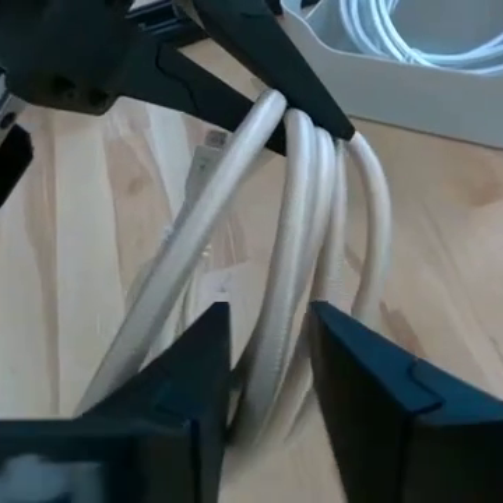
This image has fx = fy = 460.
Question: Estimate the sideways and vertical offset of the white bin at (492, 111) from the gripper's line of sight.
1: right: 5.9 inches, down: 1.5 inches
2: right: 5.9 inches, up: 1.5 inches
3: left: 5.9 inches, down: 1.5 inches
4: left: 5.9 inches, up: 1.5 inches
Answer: 2

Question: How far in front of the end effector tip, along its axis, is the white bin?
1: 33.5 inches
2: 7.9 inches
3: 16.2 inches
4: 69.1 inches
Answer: 2

